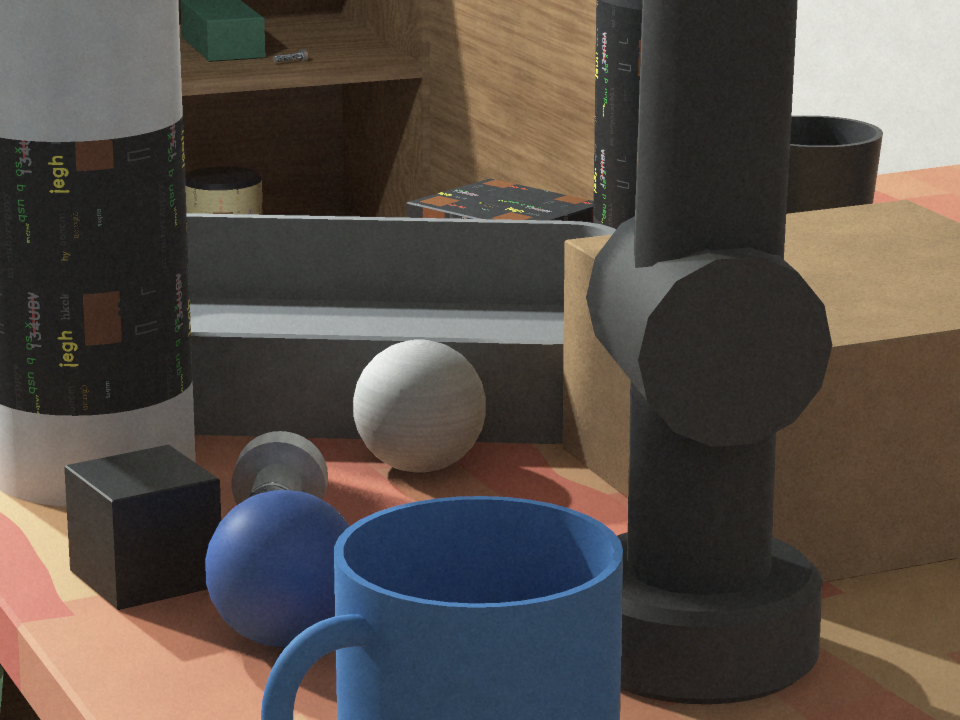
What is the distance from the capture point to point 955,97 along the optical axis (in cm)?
399.0

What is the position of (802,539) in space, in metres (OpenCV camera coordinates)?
(0.123, 0.068, 0.994)

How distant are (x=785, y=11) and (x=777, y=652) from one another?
221mm

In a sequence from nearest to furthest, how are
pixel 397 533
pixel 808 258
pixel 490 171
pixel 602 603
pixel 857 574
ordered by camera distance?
pixel 602 603, pixel 397 533, pixel 857 574, pixel 808 258, pixel 490 171

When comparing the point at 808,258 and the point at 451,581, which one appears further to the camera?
the point at 808,258

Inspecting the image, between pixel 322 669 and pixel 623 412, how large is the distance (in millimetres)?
209

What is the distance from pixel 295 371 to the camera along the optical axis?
1150 millimetres

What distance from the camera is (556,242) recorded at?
1327 millimetres

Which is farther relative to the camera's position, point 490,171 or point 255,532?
point 490,171

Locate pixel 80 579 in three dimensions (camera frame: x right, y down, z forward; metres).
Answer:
(-0.155, 0.085, 1.008)

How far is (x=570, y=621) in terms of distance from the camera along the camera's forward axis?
796mm

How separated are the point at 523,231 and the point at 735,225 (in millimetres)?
466

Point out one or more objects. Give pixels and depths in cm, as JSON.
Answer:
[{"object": "block", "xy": [141, 524], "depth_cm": 97.5}]

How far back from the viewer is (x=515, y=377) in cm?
114.3

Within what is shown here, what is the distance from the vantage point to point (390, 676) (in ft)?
2.63

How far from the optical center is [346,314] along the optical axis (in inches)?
52.08

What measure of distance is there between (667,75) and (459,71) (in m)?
1.46

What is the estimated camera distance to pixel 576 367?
112.0 cm
